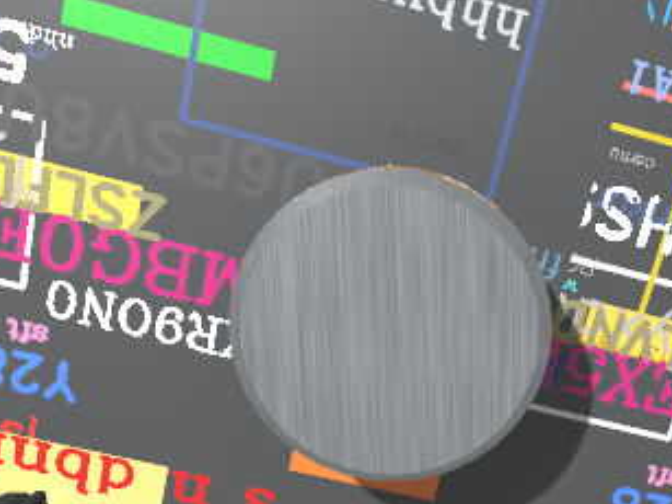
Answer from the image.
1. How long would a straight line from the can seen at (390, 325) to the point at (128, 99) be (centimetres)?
Around 10.0cm, point to point.
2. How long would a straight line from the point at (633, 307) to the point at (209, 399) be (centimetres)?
Around 13.6cm, point to point.
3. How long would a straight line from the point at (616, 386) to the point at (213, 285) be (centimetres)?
Around 12.9cm, point to point.
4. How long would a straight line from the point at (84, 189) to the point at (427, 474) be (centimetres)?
Around 12.8cm, point to point.
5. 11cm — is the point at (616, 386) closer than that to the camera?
No
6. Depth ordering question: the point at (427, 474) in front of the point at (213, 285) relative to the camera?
Yes
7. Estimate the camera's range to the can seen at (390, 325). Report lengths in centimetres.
The camera is 18.0cm from the can seen at (390, 325).
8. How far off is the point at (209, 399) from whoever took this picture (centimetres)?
It's about 22.6cm away.
